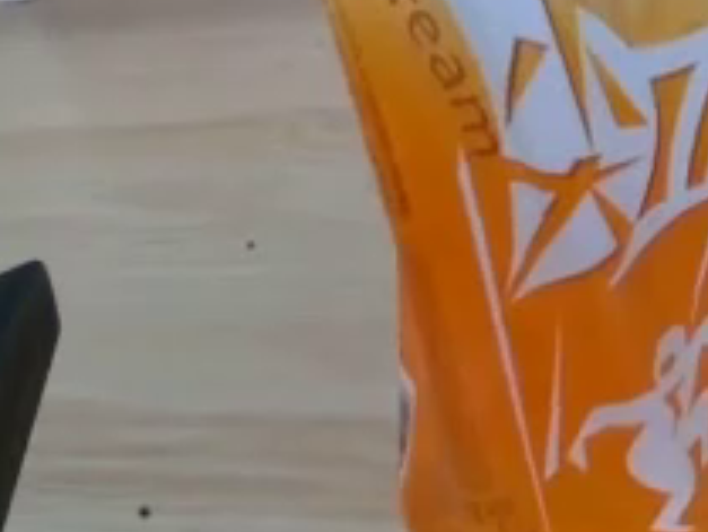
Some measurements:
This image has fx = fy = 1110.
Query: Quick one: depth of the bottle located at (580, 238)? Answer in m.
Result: About 0.145 meters
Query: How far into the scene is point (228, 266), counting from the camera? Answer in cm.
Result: About 33.9 centimeters
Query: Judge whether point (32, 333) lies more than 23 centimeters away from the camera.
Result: No
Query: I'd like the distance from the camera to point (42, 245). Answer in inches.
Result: About 14.4 inches
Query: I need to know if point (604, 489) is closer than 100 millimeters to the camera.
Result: No
